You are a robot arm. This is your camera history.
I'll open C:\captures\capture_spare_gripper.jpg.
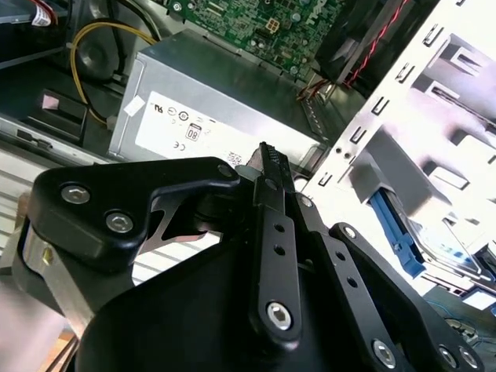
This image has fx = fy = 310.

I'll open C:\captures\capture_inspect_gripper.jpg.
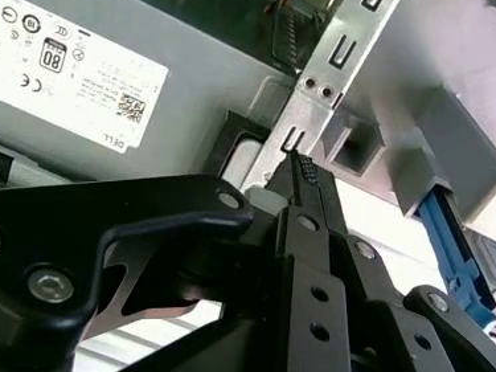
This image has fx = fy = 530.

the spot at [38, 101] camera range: 8 inches
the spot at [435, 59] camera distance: 14 inches
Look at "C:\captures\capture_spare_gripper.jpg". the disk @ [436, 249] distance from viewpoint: 12 inches
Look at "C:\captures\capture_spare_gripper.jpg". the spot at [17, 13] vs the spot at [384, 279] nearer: The spot at [384, 279]
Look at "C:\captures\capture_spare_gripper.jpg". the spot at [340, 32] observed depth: 10 inches
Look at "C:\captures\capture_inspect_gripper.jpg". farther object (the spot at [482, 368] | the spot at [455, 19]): The spot at [455, 19]
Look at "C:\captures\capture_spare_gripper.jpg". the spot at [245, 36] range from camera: 12 inches
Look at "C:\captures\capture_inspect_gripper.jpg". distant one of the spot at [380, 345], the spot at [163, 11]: The spot at [163, 11]
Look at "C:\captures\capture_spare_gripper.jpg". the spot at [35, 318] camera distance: 16 inches
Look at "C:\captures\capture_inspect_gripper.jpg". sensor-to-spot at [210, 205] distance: 4 inches
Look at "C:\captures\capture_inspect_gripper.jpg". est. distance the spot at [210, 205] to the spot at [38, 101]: 5 inches
